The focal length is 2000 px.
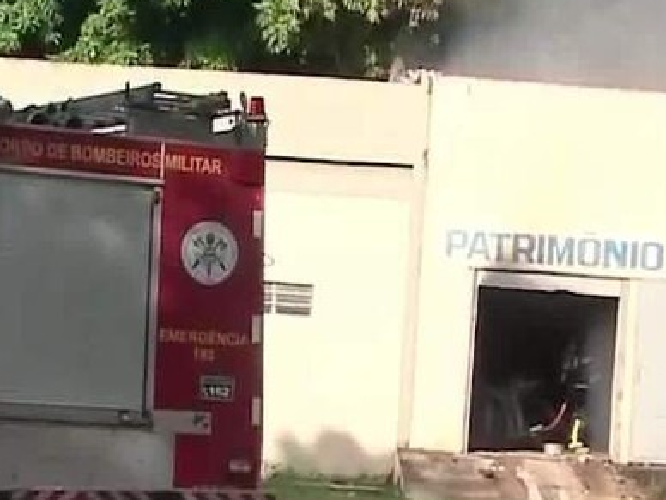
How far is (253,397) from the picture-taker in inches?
395

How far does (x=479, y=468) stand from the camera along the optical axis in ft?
64.9

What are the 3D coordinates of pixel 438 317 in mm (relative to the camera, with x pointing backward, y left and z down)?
(-21601, -1129, 720)

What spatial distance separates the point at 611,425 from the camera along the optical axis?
871 inches

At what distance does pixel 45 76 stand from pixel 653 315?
707cm

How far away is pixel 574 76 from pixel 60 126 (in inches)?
568

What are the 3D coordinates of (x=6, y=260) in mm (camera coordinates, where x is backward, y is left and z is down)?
(-9483, 1566, 49)

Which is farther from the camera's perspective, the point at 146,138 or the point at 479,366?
the point at 479,366

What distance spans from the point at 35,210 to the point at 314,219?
40.1 ft

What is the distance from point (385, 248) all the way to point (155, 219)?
12.0 meters

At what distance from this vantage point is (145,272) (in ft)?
32.2

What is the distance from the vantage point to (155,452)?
31.9ft

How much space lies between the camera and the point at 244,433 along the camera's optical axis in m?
9.96

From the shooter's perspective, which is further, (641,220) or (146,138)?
(641,220)

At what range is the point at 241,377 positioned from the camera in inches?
394

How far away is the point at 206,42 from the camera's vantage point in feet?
90.6

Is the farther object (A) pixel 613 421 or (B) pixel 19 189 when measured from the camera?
(A) pixel 613 421

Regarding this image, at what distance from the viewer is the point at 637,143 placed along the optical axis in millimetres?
21866

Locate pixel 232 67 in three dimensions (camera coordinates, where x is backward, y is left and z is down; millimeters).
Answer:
(-27459, 1385, -2507)

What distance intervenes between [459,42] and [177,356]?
1685 cm

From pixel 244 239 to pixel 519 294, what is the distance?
40.0ft
